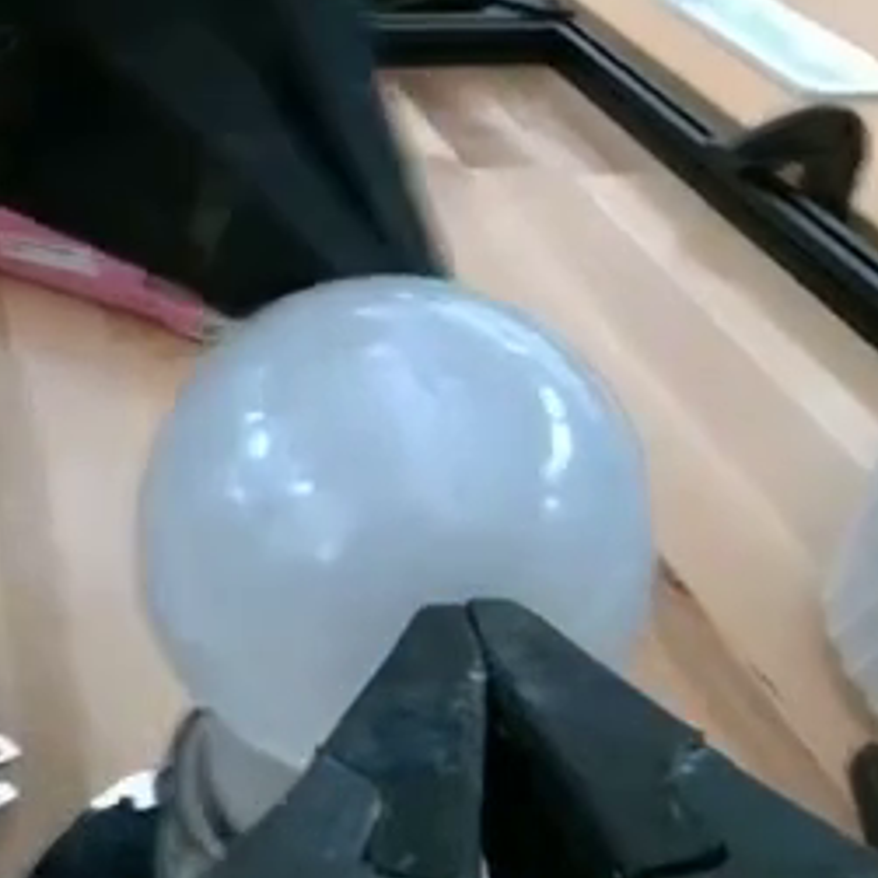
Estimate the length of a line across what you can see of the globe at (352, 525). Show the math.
Real size ≈ 5.9 cm
Endpoints: (148, 608), (625, 416)
Size in the image = √((625 − 148)² + (608 − 416)²) = 514 px
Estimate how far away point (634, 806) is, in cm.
6.8
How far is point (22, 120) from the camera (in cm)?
15.8
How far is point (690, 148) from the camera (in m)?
0.51
